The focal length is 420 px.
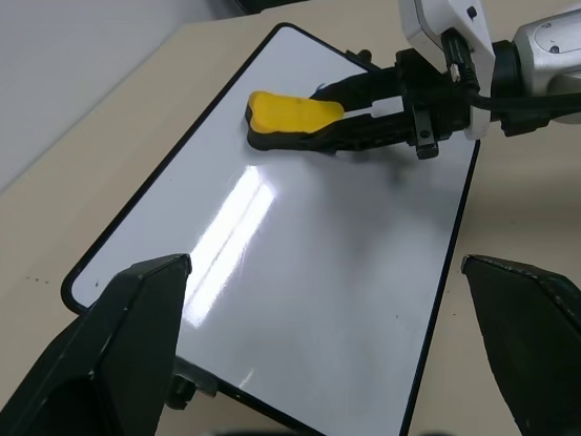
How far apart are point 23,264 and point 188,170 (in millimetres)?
269

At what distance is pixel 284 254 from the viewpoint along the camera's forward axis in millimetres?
229

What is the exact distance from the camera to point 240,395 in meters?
0.189

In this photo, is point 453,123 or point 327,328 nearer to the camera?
point 327,328

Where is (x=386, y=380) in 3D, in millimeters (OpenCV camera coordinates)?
(51, 87, 216)

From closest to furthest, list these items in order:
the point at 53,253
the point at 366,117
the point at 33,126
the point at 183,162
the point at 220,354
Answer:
1. the point at 220,354
2. the point at 183,162
3. the point at 366,117
4. the point at 53,253
5. the point at 33,126

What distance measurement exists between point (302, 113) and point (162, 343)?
0.221 m

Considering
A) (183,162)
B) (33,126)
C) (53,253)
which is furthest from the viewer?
(33,126)

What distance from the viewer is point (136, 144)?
48.8 centimetres

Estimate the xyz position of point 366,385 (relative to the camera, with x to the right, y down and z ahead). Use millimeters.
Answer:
(40, 87, 212)

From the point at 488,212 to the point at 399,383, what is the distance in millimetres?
140

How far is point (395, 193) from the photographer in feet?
0.897

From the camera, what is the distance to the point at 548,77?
0.226m

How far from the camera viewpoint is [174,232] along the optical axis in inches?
8.39

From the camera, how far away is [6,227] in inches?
17.47

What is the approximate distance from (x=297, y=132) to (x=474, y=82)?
0.368 feet

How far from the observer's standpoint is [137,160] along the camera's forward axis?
0.465 m

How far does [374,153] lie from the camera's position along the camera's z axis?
283 mm

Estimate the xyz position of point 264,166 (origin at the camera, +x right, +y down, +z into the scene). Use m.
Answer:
(-0.016, -0.031, 0.249)

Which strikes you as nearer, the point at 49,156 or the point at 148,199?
the point at 148,199

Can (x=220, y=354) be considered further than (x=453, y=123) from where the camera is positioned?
No

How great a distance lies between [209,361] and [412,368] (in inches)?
4.37

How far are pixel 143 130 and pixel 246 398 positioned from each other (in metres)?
0.399
